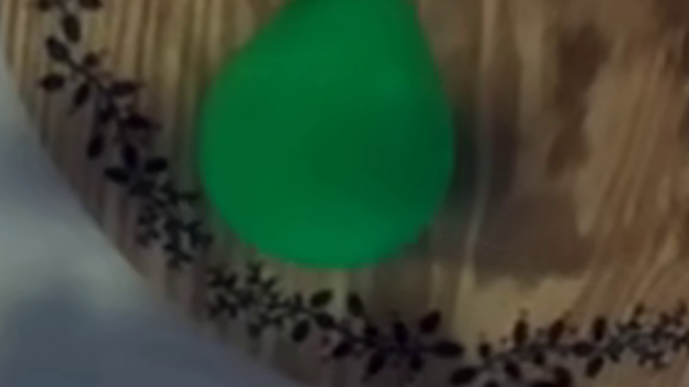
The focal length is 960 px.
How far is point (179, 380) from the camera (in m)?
0.325
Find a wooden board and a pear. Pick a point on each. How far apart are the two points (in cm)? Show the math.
Wooden board: pixel (581, 279), depth ≈ 28.9 cm
Pear: pixel (325, 140), depth ≈ 23.8 cm
Difference in the image plane ≈ 9.5 cm
Depth difference = 28.9 − 23.8 = 5.1 cm
Straight-line distance = √(difference in the image plane² + depth difference²) = √(9.5² + 5.1²) = 10.8 cm
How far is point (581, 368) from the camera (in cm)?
29.2
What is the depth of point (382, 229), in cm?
24.7
